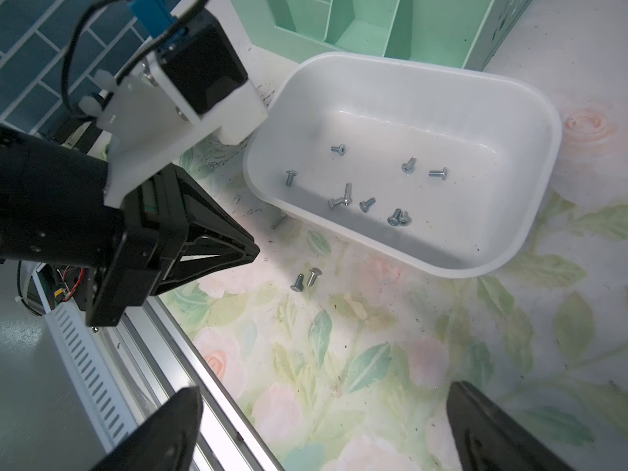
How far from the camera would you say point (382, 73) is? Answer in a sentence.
The camera sees point (382, 73) at a depth of 0.265 meters.

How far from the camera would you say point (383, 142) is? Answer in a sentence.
The camera sees point (383, 142) at a depth of 0.303 meters.

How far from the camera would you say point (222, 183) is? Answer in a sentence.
The camera sees point (222, 183) at a depth of 0.352 meters.

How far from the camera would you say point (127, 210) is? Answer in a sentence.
The camera sees point (127, 210) at a depth of 0.136 meters.

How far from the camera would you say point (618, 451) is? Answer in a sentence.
The camera sees point (618, 451) at a depth of 0.176 meters.

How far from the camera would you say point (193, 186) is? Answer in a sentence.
The camera sees point (193, 186) at a depth of 0.185 meters.

